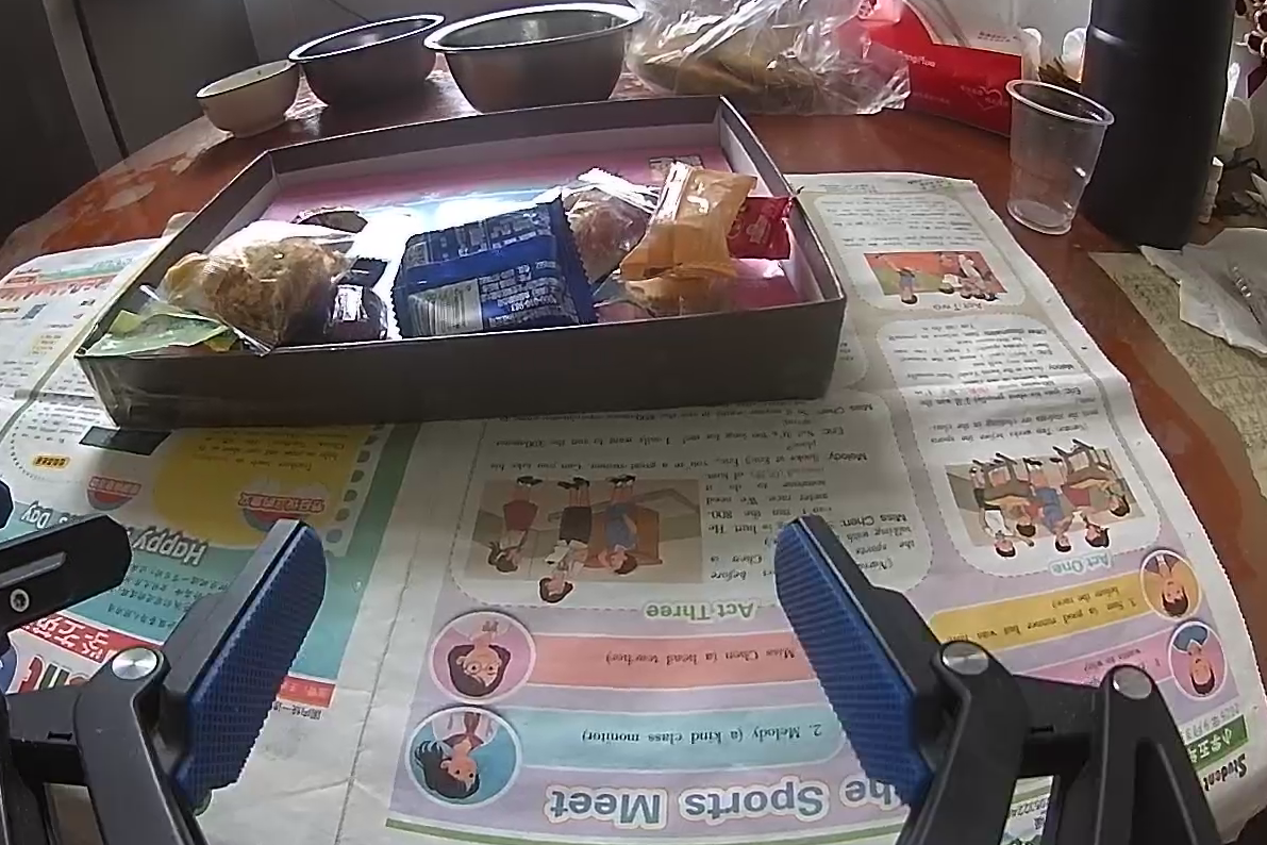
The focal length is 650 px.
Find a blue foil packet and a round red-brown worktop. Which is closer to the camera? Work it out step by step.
Blue foil packet: at (494, 275), depth ≈ 22.1 cm
Round red-brown worktop: at (935, 142), depth ≈ 39.2 cm
Comparison: 22.1 < 39.2
Answer: blue foil packet
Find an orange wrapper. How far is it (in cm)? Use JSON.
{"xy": [685, 237], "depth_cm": 20.7}
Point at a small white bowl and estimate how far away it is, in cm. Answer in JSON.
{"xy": [249, 94], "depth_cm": 55.1}
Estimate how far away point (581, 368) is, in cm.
20.9
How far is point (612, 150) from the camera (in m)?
0.387
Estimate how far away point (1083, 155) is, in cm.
24.9
